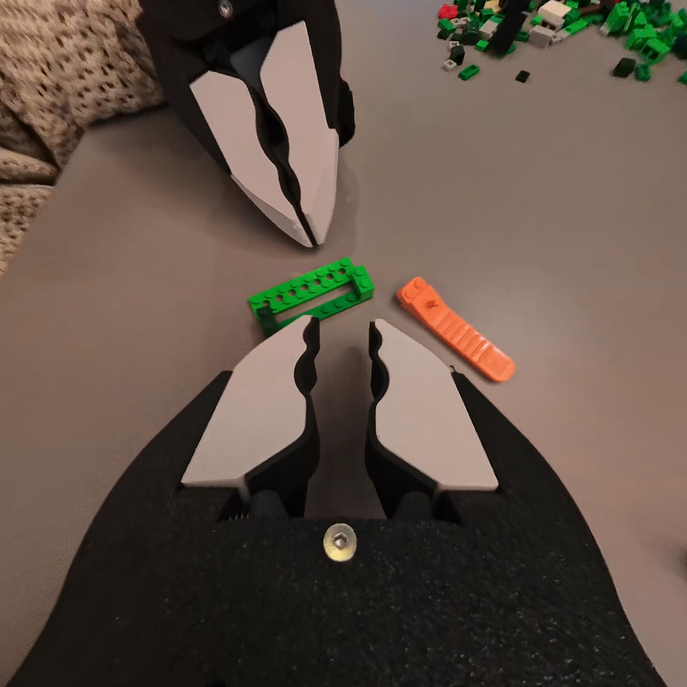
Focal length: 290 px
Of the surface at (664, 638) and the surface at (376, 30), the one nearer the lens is the surface at (664, 638).
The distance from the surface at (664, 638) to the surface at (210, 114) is 306 millimeters.
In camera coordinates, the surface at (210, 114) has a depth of 143 millimeters.
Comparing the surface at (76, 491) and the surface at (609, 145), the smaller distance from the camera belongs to the surface at (76, 491).
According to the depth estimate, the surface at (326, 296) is 169 millimeters from the camera.
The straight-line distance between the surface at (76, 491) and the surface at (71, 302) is 105 millimeters.
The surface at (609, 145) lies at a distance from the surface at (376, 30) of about 211 millimeters.
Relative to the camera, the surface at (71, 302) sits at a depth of 170 millimeters.
